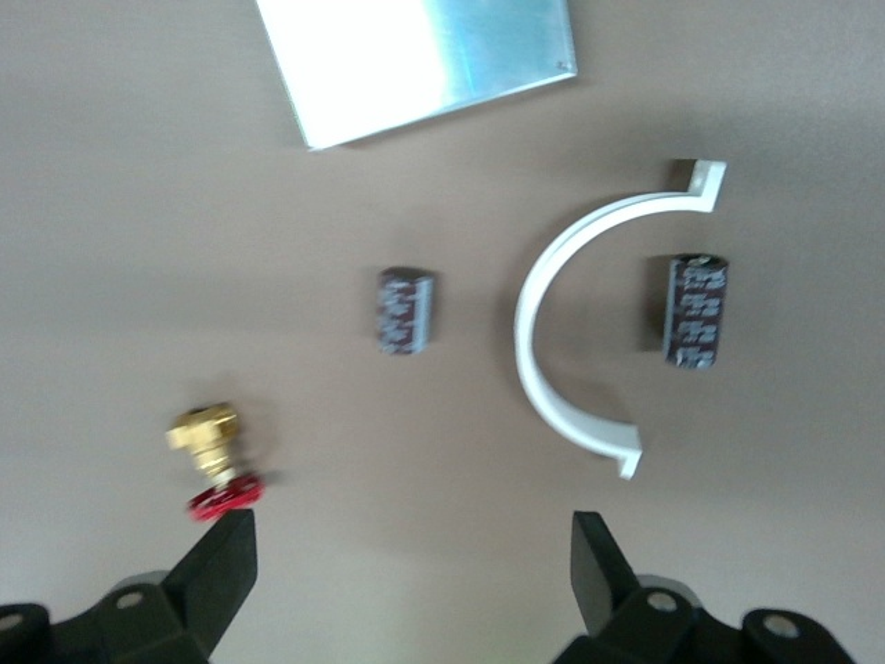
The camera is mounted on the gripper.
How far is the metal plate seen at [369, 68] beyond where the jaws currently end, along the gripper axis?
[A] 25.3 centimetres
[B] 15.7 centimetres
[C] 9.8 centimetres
[C]
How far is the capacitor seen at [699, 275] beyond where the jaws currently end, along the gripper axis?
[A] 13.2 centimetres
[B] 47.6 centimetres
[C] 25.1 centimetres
[A]
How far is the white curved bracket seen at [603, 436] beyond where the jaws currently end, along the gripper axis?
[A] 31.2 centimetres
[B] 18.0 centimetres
[B]
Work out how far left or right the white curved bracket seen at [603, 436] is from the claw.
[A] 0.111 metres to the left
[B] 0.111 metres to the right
[B]
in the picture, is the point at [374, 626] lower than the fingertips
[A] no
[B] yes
[B]
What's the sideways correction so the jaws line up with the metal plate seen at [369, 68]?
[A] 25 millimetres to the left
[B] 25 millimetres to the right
[A]
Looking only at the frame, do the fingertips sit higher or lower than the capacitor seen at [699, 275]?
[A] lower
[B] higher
[A]
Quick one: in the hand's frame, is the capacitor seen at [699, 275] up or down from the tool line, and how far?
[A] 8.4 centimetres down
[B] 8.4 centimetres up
[B]
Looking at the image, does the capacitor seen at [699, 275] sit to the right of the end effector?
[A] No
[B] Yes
[B]
